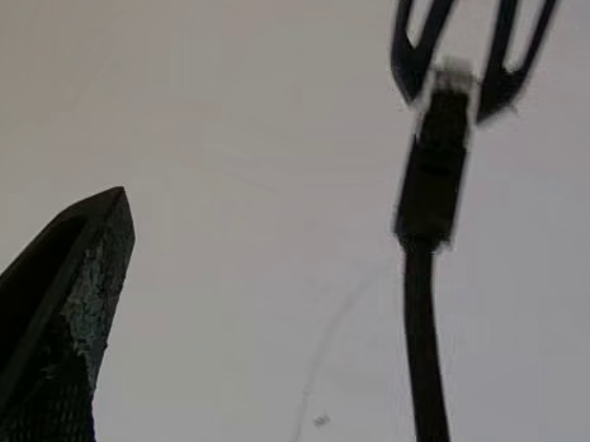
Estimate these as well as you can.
Taking depth into account, what's the distance between pixel (376, 198) and pixel (213, 66)?
[1] 11.8 cm
[2] 6.0 cm
[3] 3.1 cm
[4] 1.6 cm
Answer:
[1] 11.8 cm
Taking depth into account, what's the distance between pixel (520, 300) and pixel (245, 88)?
[1] 36.1 cm
[2] 18.6 cm
Answer:
[2] 18.6 cm
Taking depth into account, what's the distance between pixel (550, 109) and pixel (378, 283)?
[1] 18.0 cm
[2] 32.0 cm
[3] 57.1 cm
Answer:
[1] 18.0 cm
Okay, pixel (378, 283) versus pixel (245, 88): which one's closer to the camera?
[1] pixel (245, 88)
[2] pixel (378, 283)
Answer:
[2] pixel (378, 283)
